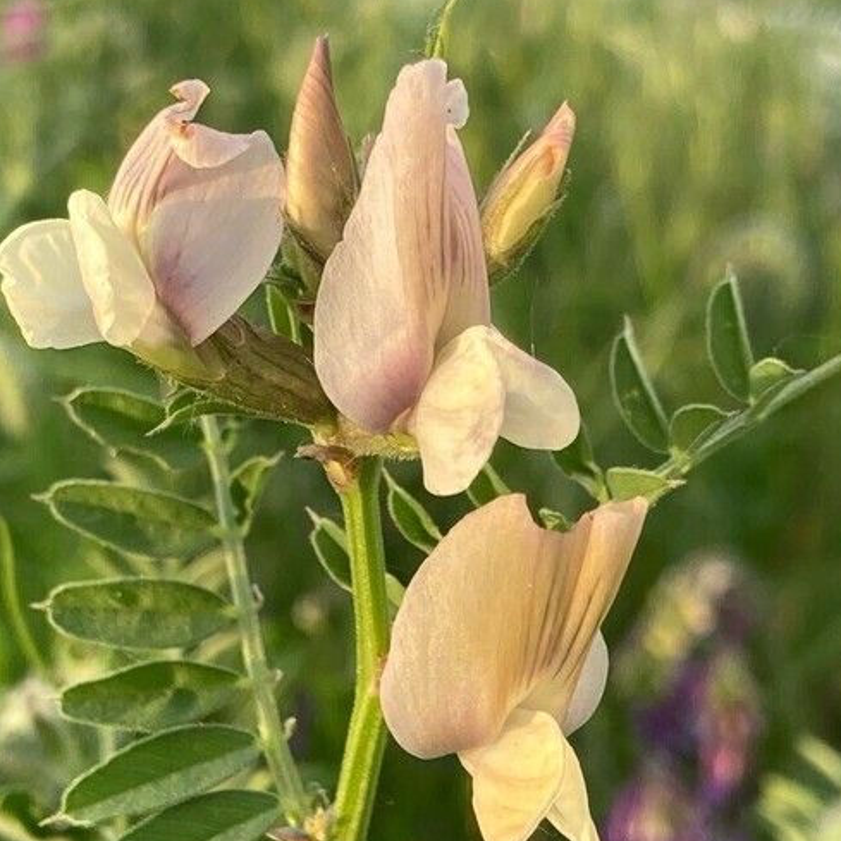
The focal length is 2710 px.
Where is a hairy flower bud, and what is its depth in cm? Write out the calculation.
Pixel: (319, 160)
Opposite edges: (319, 38), (320, 263)
Apparent size = sqrt((320 - 319)^2 + (263 - 38)^2) = 225 px
Actual size ≈ 1.2 cm
Distance = focal length * actual size / apparent size = 2710 * 1.2 / 225 = 14.5 cm
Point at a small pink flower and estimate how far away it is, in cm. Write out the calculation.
Pixel: (153, 245)
Opposite edges: (26, 337), (274, 152)
Apparent size = sqrt((274 - 26)^2 + (337 - 152)^2) = 309 px
Actual size ≈ 1.7 cm
Distance = focal length * actual size / apparent size = 2710 * 1.7 / 309 = 14.9 cm
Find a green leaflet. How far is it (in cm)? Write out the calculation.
Pixel: (159, 773)
Opposite edges: (61, 807), (253, 740)
Apparent size = sqrt((253 - 61)^2 + (807 - 740)^2) = 203 px
Actual size ≈ 1.2 cm
Distance = focal length * actual size / apparent size = 2710 * 1.2 / 203 = 16.0 cm
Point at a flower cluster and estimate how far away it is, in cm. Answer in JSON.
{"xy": [380, 384], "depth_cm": 14.3}
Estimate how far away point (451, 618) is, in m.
0.139
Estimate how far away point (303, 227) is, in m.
0.150
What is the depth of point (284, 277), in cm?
15.3
